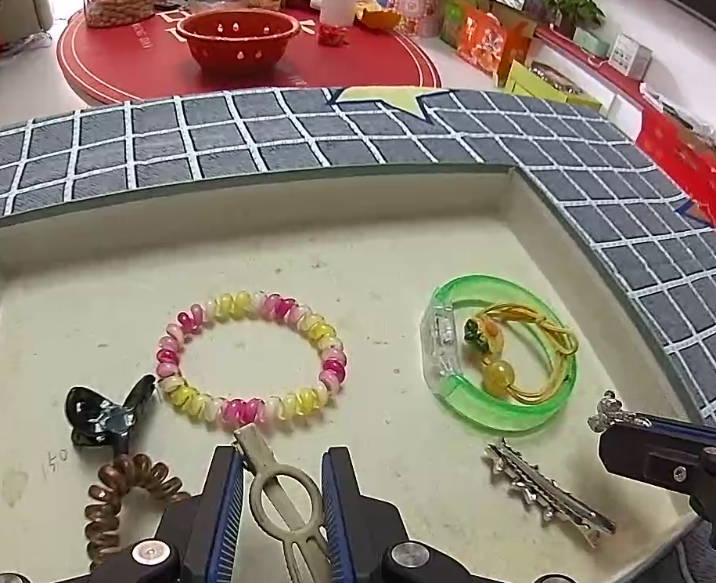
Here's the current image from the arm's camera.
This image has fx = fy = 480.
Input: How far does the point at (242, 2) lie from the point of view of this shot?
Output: Roughly 85.6cm from the viewpoint.
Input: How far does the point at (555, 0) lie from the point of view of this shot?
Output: Roughly 190.7cm from the viewpoint.
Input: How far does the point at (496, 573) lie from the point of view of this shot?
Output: Roughly 14.5cm from the viewpoint.
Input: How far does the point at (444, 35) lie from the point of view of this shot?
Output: Roughly 231.8cm from the viewpoint.
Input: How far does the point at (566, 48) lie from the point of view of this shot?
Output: Roughly 179.5cm from the viewpoint.
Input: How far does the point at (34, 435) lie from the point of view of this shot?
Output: Roughly 14.5cm from the viewpoint.
